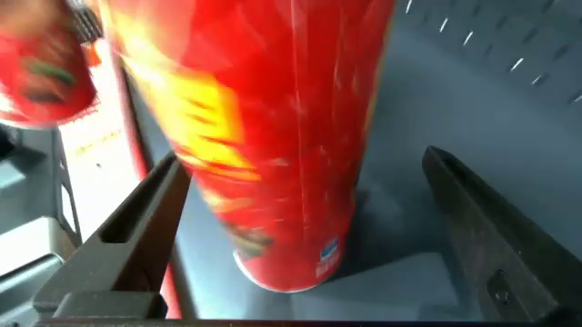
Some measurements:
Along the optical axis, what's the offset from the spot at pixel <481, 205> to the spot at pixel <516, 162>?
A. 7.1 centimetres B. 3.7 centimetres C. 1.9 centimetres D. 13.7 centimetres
D. 13.7 centimetres
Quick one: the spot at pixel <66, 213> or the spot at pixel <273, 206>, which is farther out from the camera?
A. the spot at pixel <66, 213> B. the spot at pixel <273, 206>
A. the spot at pixel <66, 213>
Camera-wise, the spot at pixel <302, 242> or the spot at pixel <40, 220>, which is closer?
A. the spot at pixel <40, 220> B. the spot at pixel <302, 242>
B. the spot at pixel <302, 242>
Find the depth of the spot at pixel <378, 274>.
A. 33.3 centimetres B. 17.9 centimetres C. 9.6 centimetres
B. 17.9 centimetres
